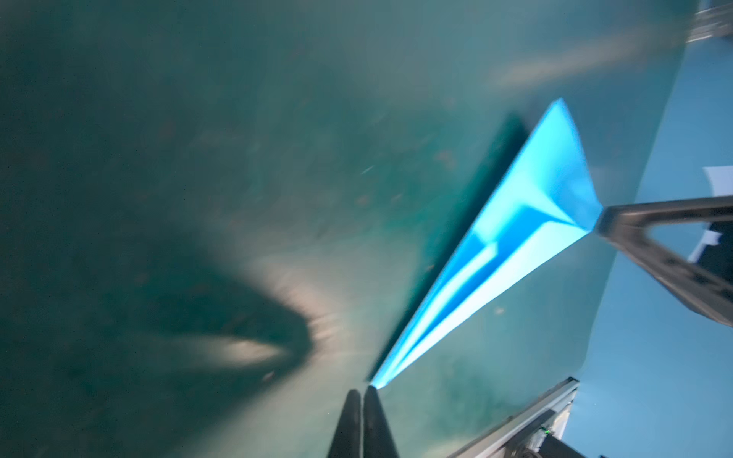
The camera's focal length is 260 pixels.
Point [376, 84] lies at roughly 3.7 inches from the camera.
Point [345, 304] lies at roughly 4.3 inches from the camera.
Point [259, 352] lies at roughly 3.5 inches from the camera.
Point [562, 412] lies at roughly 19.9 inches from the camera.
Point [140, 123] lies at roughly 2.3 inches from the camera.
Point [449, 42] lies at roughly 4.3 inches from the camera.
